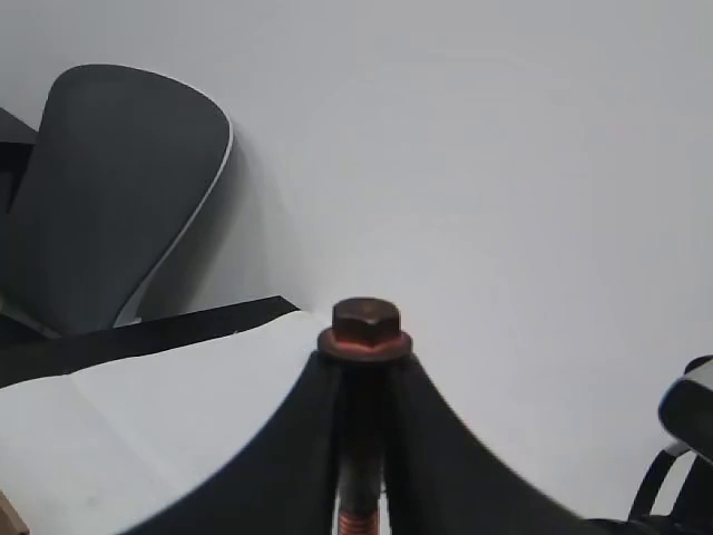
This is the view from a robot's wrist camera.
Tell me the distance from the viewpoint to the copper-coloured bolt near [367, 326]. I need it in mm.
103 millimetres
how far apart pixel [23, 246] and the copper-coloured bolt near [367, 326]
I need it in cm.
114.6 centimetres
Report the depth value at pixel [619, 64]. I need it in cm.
59.5 centimetres
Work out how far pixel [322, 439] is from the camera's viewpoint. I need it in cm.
8.1 centimetres
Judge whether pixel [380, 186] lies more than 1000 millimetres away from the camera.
No
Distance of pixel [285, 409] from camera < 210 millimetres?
Yes
